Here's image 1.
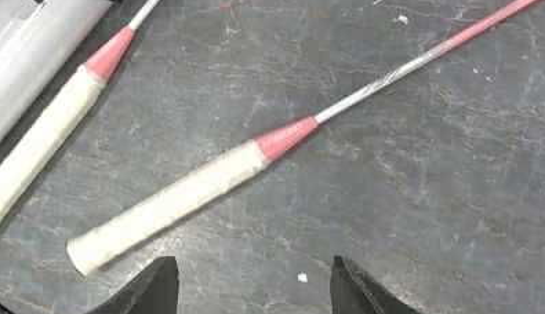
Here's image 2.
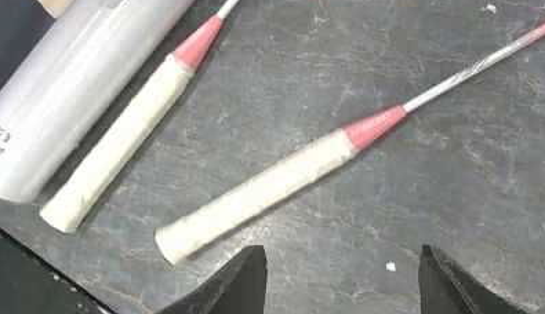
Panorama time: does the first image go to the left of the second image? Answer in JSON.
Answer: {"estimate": "no"}
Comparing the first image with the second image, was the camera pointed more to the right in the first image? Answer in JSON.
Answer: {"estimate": "yes"}
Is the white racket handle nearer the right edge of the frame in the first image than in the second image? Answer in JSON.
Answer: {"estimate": "no"}
